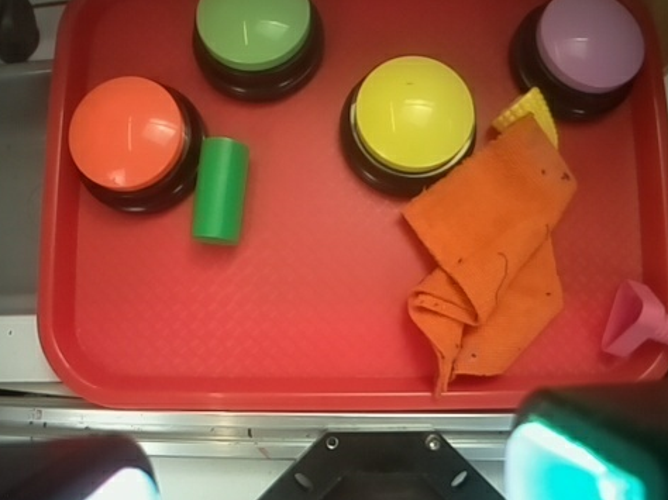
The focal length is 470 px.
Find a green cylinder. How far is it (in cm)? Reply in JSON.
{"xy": [219, 192], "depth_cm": 27.1}
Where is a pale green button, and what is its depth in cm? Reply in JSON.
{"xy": [254, 17], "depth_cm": 27.5}
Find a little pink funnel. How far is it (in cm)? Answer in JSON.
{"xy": [651, 327], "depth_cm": 27.3}
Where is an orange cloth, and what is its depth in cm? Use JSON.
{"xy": [495, 255], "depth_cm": 26.9}
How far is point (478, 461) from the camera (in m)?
0.286
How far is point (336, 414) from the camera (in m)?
0.283
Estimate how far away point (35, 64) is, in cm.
30.9
